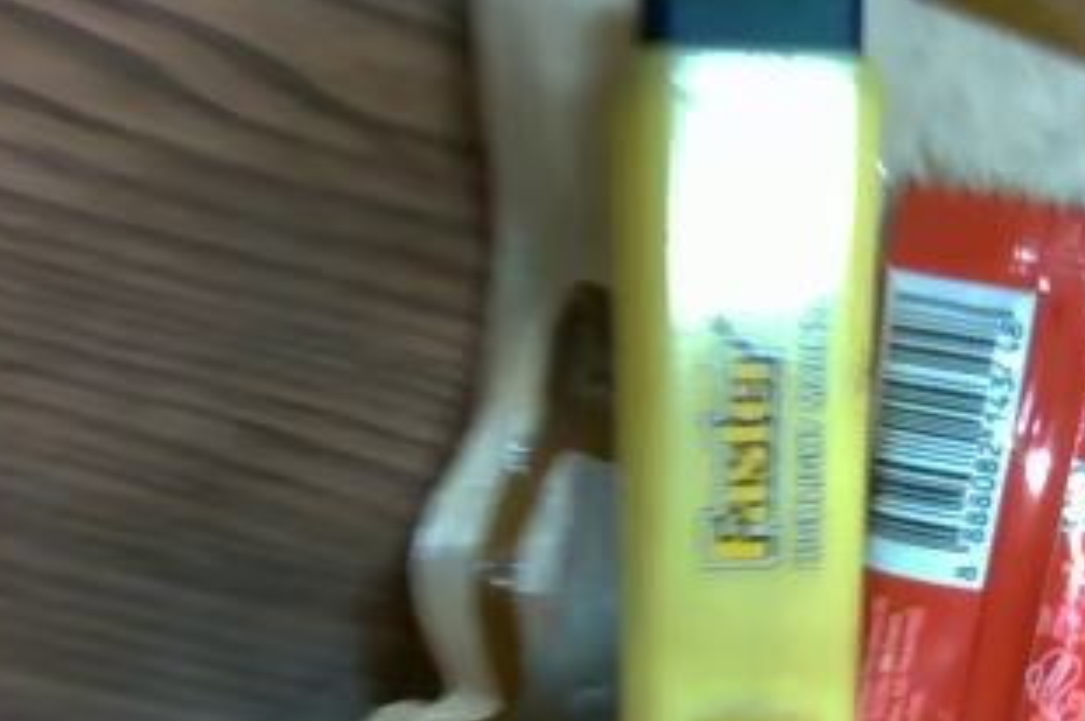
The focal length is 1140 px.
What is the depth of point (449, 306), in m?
0.153
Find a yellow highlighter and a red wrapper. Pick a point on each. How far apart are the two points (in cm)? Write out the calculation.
Yellow highlighter: at (750, 99), depth ≈ 10.1 cm
Red wrapper: at (1048, 295), depth ≈ 12.0 cm
Difference in the image plane ≈ 3.5 cm
Depth difference = 12.0 - 10.1 = 1.9 cm
Straight-line distance = √(difference in the image plane² + depth difference²) = √(3.5² + 1.9²) = 4.0 cm
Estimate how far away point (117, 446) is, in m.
0.154
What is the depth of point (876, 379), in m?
0.121
